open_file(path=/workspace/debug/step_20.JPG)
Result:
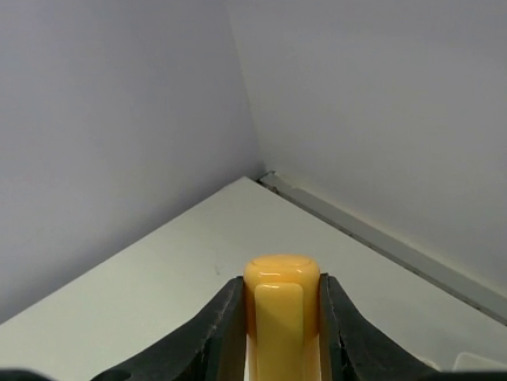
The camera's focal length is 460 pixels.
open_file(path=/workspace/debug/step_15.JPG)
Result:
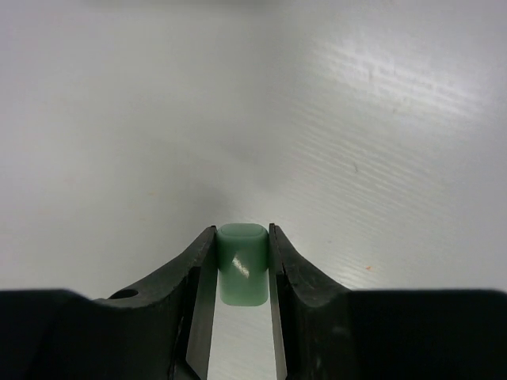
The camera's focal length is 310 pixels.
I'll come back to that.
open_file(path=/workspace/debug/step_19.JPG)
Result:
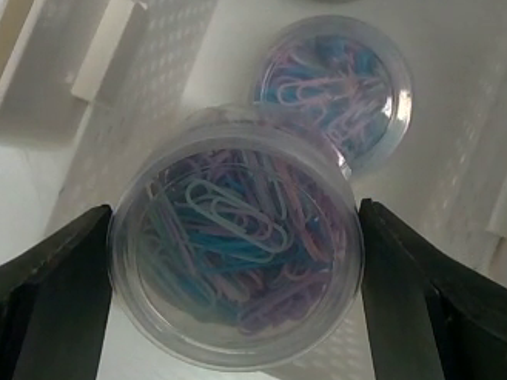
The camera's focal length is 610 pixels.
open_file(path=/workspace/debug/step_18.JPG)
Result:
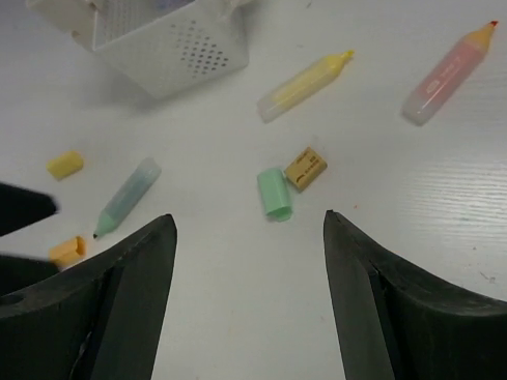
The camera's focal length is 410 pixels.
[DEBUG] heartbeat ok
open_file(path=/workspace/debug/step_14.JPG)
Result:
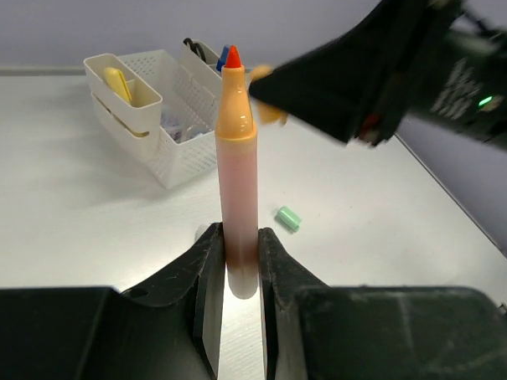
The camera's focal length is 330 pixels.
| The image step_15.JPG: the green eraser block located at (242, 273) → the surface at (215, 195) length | 10.7 centimetres |
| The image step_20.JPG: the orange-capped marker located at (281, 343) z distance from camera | 12.8 centimetres |
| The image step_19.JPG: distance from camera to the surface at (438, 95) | 25.4 centimetres |
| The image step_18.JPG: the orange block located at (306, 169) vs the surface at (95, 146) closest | the orange block located at (306, 169) |
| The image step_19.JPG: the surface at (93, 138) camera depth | 17.4 centimetres |
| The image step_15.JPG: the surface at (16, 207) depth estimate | 25.8 centimetres |
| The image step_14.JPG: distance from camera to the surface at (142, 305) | 4.0 centimetres |
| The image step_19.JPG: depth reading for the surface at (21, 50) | 12.7 centimetres |
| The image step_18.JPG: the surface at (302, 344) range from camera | 32.1 centimetres |
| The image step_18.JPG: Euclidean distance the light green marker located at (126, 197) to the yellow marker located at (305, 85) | 21.5 centimetres |
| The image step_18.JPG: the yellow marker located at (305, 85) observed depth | 37.9 centimetres |
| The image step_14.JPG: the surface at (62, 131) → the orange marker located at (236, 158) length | 50.6 centimetres |
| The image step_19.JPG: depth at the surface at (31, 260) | 10.6 centimetres |
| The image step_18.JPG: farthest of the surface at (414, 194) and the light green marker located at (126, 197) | the light green marker located at (126, 197) |
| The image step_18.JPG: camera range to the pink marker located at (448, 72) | 32.3 centimetres |
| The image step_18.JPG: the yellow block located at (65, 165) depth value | 48.1 centimetres |
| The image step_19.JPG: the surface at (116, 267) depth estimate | 13.9 centimetres |
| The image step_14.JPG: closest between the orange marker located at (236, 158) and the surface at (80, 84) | the orange marker located at (236, 158) |
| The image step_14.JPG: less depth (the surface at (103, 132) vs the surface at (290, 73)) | the surface at (290, 73) |
